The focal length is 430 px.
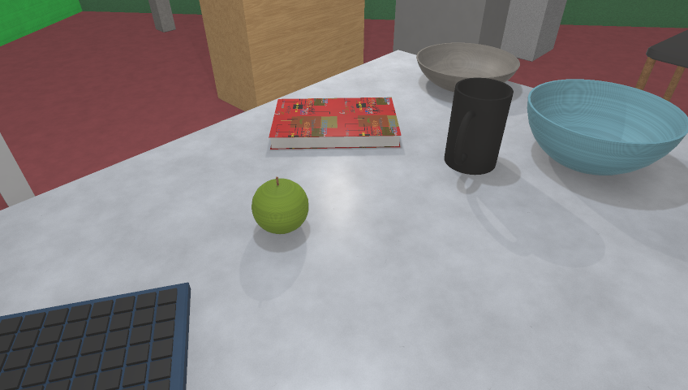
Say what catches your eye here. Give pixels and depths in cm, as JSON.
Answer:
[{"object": "book", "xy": [334, 123], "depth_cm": 66.6}, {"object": "bowl", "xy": [605, 121], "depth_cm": 64.7}, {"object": "mug", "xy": [480, 123], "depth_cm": 54.2}]

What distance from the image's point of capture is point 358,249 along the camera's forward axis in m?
0.47

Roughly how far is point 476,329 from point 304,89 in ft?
1.87

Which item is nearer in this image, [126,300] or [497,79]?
[126,300]

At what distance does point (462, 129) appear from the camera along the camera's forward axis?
1.714 feet

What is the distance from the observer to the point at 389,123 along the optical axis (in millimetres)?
667

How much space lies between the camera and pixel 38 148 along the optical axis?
6.194 ft

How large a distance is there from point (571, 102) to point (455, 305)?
0.42 m

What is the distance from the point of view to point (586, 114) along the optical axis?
658mm

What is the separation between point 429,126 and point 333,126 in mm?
160

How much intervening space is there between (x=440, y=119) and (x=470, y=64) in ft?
0.75

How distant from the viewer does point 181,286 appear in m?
0.42

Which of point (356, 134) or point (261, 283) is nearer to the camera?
point (261, 283)

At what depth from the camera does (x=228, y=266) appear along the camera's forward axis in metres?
0.46

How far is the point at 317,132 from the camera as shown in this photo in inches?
25.42

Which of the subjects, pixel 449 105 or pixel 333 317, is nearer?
pixel 333 317

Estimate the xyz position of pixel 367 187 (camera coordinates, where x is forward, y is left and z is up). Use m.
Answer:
(0.568, -0.031, 0.010)

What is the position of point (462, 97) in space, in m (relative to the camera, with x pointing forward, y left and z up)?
(0.540, -0.148, 0.122)
